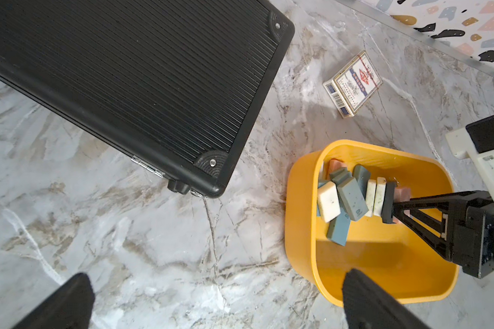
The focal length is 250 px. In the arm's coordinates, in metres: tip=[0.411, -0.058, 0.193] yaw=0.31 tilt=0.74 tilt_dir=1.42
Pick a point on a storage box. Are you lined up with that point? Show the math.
Storage box: pixel (299, 230)
Going straight down, the gripper lands at: (152, 224)
Error right in the image ~ 0.147 m
Error up in the image ~ -0.008 m
Image right, in the arm's axes = (cos(yaw), sin(yaw)) = (cos(0.31), sin(0.31)) = (0.952, 0.305)
Image up, in the arm's axes = (-sin(yaw), cos(yaw)) = (-0.305, 0.952)
Move = error right * image right + error up * image up = 0.147 * (0.952, 0.305) + (-0.008) * (-0.305, 0.952) = (0.142, 0.037) m
Goal = tip + move = (0.411, -0.058) + (0.142, 0.037) = (0.553, -0.021) m
Distance to move = sqrt(0.142**2 + 0.037**2) = 0.147 m
Lined up (within 0.02 m)? 0.147 >= 0.02, so no
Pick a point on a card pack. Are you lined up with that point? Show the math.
Card pack: pixel (353, 84)
Going straight down, the gripper lands at: (152, 224)
Error right in the image ~ 0.272 m
Error up in the image ~ 0.171 m
Image right, in the arm's axes = (cos(yaw), sin(yaw)) = (cos(0.31), sin(0.31)) = (0.952, 0.305)
Image up, in the arm's axes = (-sin(yaw), cos(yaw)) = (-0.305, 0.952)
Move = error right * image right + error up * image up = 0.272 * (0.952, 0.305) + 0.171 * (-0.305, 0.952) = (0.207, 0.246) m
Goal = tip + move = (0.411, -0.058) + (0.207, 0.246) = (0.618, 0.188) m
Distance to move = sqrt(0.207**2 + 0.246**2) = 0.322 m
Lined up (within 0.02 m)? 0.322 >= 0.02, so no
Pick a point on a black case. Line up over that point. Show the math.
Black case: pixel (80, 36)
Going straight down, the gripper lands at: (152, 224)
Error right in the image ~ -0.071 m
Error up in the image ~ 0.146 m
Image right, in the arm's axes = (cos(yaw), sin(yaw)) = (cos(0.31), sin(0.31)) = (0.952, 0.305)
Image up, in the arm's axes = (-sin(yaw), cos(yaw)) = (-0.305, 0.952)
Move = error right * image right + error up * image up = -0.071 * (0.952, 0.305) + 0.146 * (-0.305, 0.952) = (-0.112, 0.117) m
Goal = tip + move = (0.411, -0.058) + (-0.112, 0.117) = (0.299, 0.059) m
Distance to move = sqrt((-0.112)**2 + 0.117**2) = 0.162 m
Lined up already (within 0.02 m)? 0.162 >= 0.02, so no
